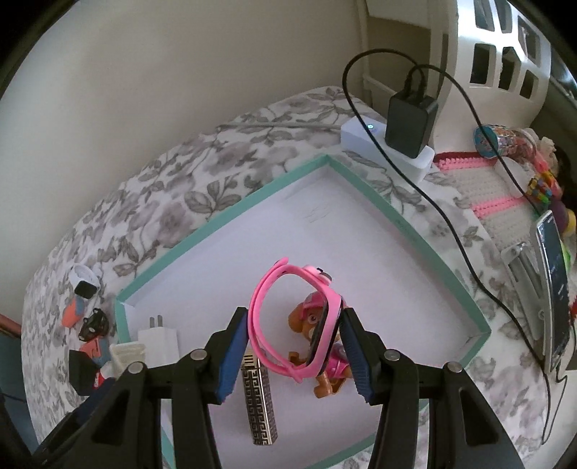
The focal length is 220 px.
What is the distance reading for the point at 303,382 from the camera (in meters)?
0.15

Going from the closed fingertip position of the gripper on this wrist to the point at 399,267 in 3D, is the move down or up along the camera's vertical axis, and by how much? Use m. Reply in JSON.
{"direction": "up", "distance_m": 0.025}

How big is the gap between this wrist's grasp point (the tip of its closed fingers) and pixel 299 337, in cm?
4.9

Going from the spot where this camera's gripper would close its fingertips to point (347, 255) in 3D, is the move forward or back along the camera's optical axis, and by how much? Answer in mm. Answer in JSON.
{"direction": "forward", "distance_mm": 62}

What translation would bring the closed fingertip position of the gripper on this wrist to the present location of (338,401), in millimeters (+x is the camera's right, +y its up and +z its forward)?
(34, -76, 12)

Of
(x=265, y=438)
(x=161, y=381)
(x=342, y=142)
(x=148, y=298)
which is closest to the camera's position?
(x=161, y=381)

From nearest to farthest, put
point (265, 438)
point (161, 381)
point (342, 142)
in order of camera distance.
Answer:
1. point (161, 381)
2. point (265, 438)
3. point (342, 142)

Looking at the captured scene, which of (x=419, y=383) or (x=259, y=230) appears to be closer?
(x=419, y=383)

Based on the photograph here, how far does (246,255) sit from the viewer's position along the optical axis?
0.687 feet

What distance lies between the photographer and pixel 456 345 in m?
0.14

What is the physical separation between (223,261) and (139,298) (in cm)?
11.7

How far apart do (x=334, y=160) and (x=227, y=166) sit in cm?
15.2

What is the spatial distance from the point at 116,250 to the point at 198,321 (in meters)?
0.20

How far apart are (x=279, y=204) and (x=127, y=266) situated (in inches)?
8.71

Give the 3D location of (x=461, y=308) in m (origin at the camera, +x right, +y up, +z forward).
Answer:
(0.141, -0.045, 0.141)

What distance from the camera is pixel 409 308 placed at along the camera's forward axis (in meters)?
0.16

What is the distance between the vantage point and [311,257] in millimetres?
197

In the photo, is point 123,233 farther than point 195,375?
Yes

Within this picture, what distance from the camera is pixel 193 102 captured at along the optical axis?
32.4 centimetres

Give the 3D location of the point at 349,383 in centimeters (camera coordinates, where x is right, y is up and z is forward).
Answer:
(4.3, -9.9, 14.6)

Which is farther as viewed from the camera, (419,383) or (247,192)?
(247,192)

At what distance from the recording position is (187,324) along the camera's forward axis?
19.0 centimetres

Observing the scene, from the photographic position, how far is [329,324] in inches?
4.27

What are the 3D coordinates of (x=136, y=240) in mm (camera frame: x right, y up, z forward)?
(-217, 19, 251)

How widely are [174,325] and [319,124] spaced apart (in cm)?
32.1

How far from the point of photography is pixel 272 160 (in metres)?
0.26

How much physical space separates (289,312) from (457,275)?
159mm
